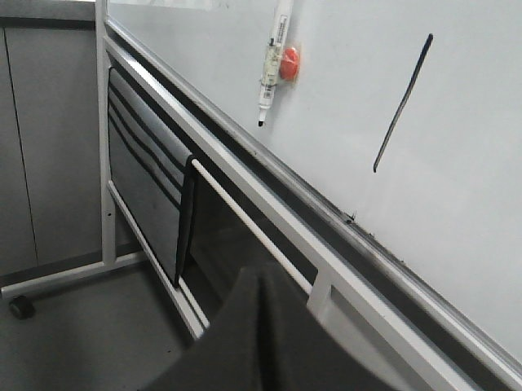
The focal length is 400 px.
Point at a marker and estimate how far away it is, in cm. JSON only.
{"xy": [283, 11], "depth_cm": 34.9}
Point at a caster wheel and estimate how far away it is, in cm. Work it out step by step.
Pixel: (20, 305)
Edge pixels: (16, 297), (26, 318)
Apparent size = √((26 − 16)² + (318 − 297)²) = 23 px
True size ≈ 6.6 cm
Depth = focal length × true size ÷ apparent size = 400 × 6.6 ÷ 23 = 114.8 cm
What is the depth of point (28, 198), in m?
1.01
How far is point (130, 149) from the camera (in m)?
0.82
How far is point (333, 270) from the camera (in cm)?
38.0
